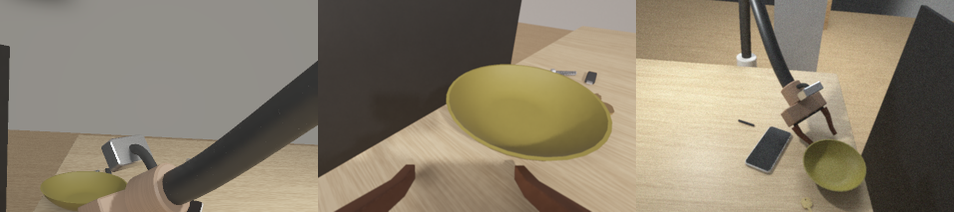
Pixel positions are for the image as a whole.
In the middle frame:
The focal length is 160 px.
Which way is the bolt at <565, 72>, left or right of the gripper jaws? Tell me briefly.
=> Right, no doubt.
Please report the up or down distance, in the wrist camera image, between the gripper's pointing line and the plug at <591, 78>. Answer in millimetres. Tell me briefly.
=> Looks like 90 mm up.
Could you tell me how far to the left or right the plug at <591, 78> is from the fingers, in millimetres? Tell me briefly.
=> 204 mm to the right, roughly.
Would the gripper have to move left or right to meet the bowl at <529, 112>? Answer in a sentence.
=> I'd say right.
